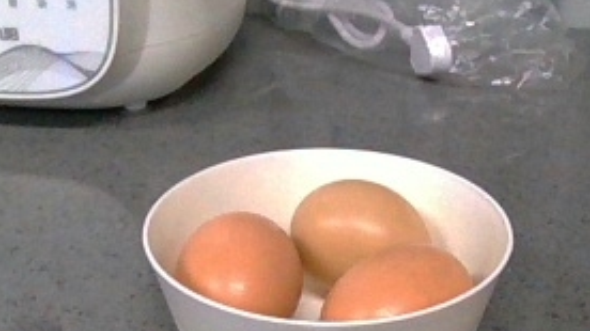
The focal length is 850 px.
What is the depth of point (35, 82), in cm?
44.6
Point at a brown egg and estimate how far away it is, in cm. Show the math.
Pixel: (240, 259)
Edges: (186, 241), (302, 280)
Size in the image = sqrt((302 - 186)**2 + (280 - 241)**2) = 122 px
Real size ~ 4.0 cm
Distance from the camera = focal length * real size / size in the image = 850 * 4.0 / 122 = 27.9 cm
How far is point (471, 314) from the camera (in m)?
0.254
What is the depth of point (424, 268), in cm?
26.1
